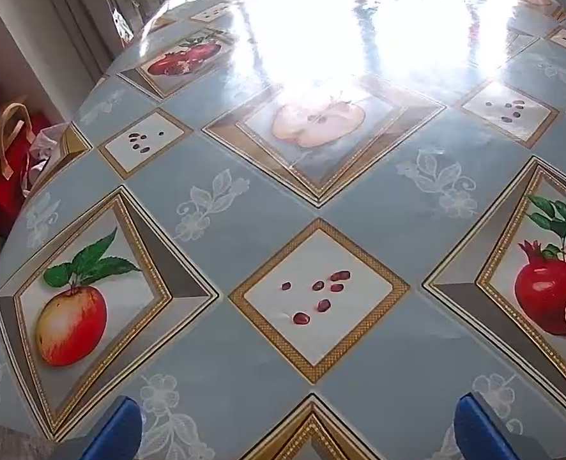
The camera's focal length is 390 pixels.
Estimate depth: point (108,432). About 8.5 cm
Estimate the distance that separates point (215,33) and point (108,432). About 46.1 cm
what's the gap in depth from point (484,327) to point (549,174) About 4.9 cm
Along the viewing direction, how far away is point (16,176)? About 94.6 cm
What's the camera's distance to point (110,456)? About 8.3 cm
From point (16,176), how far is point (549,174)? About 119.8 cm
Estimate, in the real 3D scene, the distance from point (484,327) to point (112,36). About 138.7 cm
Between point (112,36) and point (215,33), what's closest to the camera? Point (215,33)
